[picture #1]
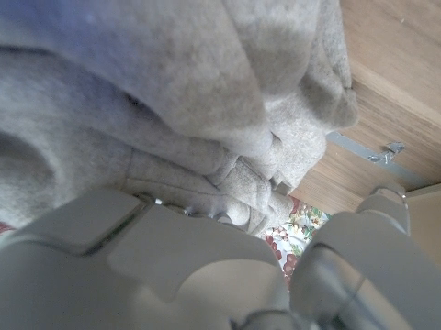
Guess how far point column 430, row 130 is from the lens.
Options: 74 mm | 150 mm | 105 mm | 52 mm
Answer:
150 mm
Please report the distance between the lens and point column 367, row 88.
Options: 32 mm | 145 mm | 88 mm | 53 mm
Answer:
145 mm
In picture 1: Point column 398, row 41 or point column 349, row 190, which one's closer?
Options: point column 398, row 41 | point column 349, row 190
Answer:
point column 398, row 41
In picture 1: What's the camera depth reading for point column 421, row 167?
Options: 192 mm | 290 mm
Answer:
192 mm
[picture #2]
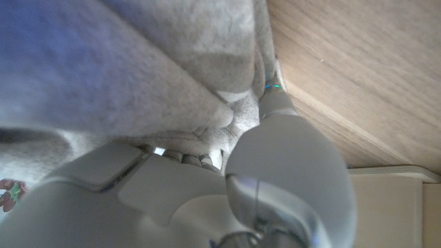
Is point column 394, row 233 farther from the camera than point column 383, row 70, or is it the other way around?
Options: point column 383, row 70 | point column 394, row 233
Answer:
point column 394, row 233
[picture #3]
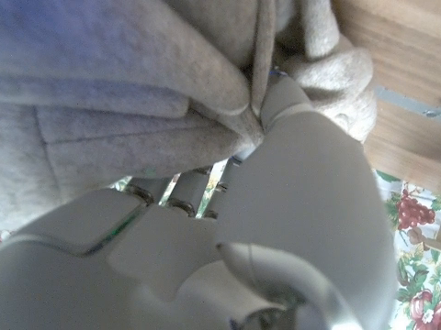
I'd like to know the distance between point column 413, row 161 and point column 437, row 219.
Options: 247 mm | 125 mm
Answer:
247 mm
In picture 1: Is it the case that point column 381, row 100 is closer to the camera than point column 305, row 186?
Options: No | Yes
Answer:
Yes
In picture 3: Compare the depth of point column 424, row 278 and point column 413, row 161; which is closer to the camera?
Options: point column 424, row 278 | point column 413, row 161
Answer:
point column 413, row 161
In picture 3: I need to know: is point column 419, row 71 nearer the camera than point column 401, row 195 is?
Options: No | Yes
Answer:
Yes
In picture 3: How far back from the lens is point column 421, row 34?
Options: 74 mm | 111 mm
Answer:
111 mm
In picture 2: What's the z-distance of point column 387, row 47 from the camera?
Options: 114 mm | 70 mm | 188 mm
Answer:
114 mm
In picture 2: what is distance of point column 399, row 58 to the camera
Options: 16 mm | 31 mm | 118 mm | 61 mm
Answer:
118 mm
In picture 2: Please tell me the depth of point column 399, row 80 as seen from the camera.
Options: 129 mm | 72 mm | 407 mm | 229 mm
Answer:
129 mm
